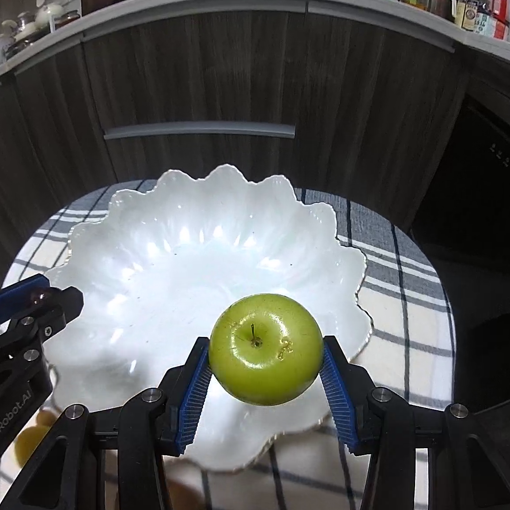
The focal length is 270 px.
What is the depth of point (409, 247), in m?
0.318
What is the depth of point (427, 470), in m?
0.161
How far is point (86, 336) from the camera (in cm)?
20.9
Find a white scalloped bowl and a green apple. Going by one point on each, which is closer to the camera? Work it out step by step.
White scalloped bowl: pixel (174, 253), depth ≈ 28.9 cm
Green apple: pixel (265, 343), depth ≈ 10.0 cm
Comparison: 10.0 < 28.9
Closer to the camera: green apple
